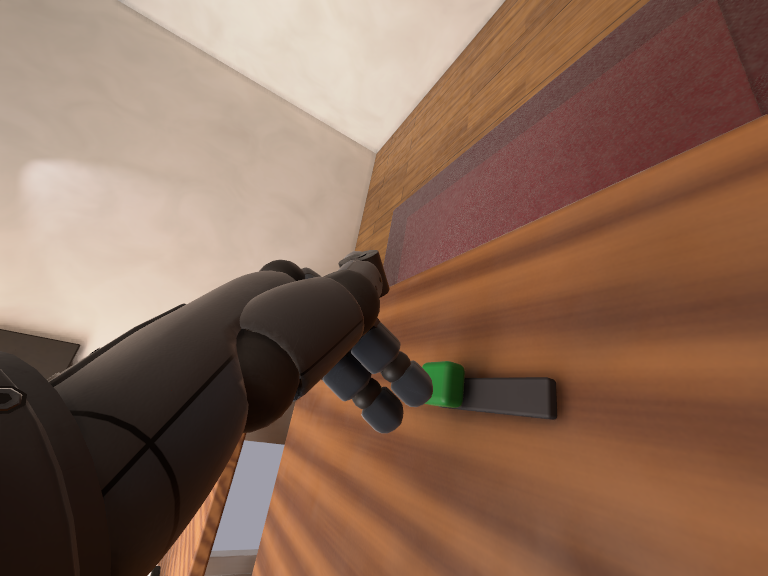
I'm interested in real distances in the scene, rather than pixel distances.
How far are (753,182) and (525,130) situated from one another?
1563mm

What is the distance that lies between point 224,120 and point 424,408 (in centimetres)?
316.2

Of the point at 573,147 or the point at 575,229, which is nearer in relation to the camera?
the point at 575,229

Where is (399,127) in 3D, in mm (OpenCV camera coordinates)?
(152, -1571, 3092)

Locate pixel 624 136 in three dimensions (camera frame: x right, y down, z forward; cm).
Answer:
(77.0, -48.5, 101.1)

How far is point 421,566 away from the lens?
0.652 ft

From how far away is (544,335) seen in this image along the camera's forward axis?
17.8 centimetres

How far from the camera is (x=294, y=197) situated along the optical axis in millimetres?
2827

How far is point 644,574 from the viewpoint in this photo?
114mm

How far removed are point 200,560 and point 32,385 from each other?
1.353 meters

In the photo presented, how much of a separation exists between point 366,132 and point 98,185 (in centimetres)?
224.6

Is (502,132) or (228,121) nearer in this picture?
(502,132)

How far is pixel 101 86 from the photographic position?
2251 millimetres

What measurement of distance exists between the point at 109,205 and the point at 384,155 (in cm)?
228.5

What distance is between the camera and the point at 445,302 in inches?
10.44

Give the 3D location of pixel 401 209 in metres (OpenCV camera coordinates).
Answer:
(0.130, -0.582, 2.341)

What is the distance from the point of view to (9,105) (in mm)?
1965

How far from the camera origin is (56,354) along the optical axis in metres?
1.785

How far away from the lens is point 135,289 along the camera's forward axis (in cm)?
207.0

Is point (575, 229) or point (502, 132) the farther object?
point (502, 132)

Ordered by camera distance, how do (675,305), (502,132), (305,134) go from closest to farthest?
(675,305) < (502,132) < (305,134)

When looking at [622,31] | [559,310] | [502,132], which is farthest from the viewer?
[502,132]

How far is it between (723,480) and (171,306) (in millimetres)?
2573
